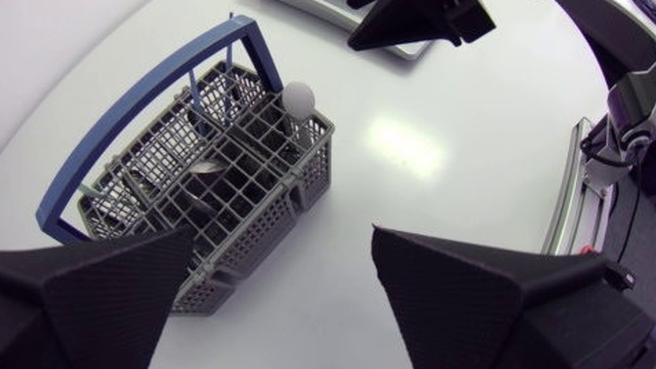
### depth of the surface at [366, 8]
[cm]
48 cm.

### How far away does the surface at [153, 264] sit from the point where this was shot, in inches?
3 in.

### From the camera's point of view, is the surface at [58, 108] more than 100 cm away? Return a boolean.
False

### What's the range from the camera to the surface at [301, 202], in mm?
312 mm.

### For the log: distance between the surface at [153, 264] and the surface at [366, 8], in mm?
537 mm.

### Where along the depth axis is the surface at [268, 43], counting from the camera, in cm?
46 cm.

